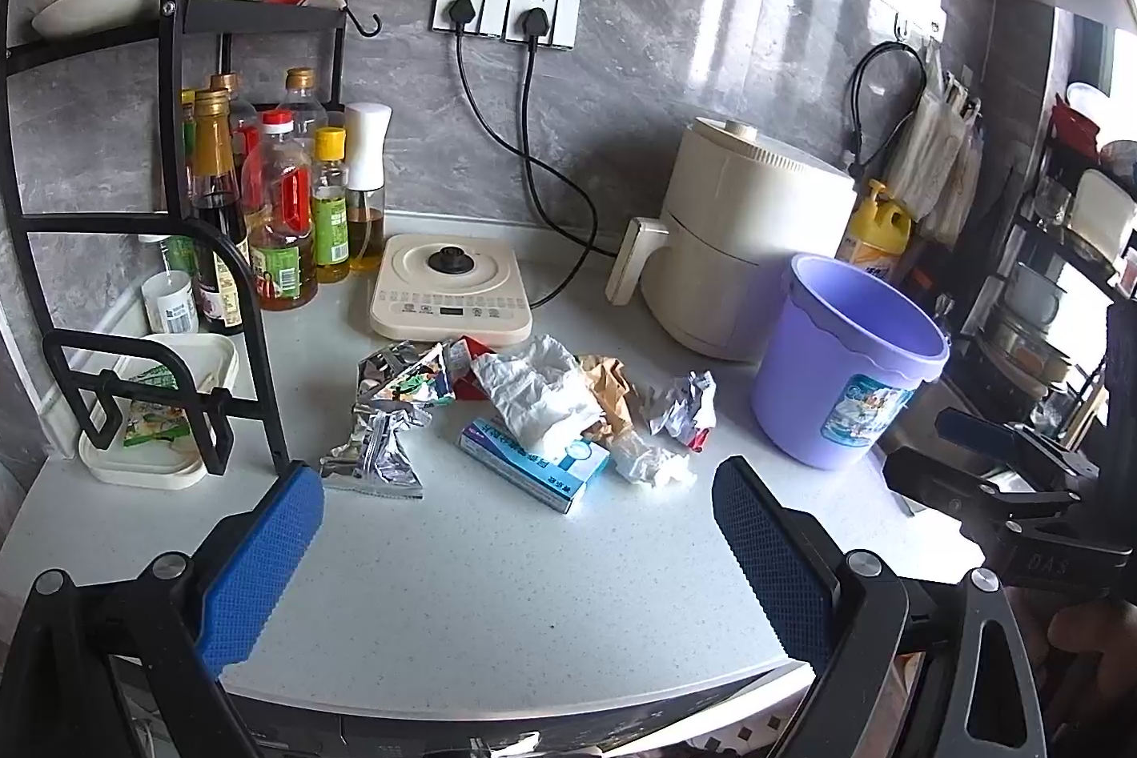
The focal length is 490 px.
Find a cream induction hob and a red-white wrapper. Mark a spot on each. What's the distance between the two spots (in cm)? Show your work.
Cream induction hob: at (448, 286), depth ≈ 55.9 cm
Red-white wrapper: at (685, 411), depth ≈ 41.2 cm
Offset across the image ≈ 25.5 cm
Depth offset = 55.9 - 41.2 = 14.7 cm
Distance = √(offset across the image² + depth offset²) = √(25.5² + 14.7²) = 29.4 cm
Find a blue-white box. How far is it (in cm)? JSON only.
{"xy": [532, 463], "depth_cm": 36.7}
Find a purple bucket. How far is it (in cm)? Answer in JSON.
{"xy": [841, 365], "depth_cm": 36.2}
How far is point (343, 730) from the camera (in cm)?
21.9
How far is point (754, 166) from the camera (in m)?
0.438
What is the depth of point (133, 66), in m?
0.318
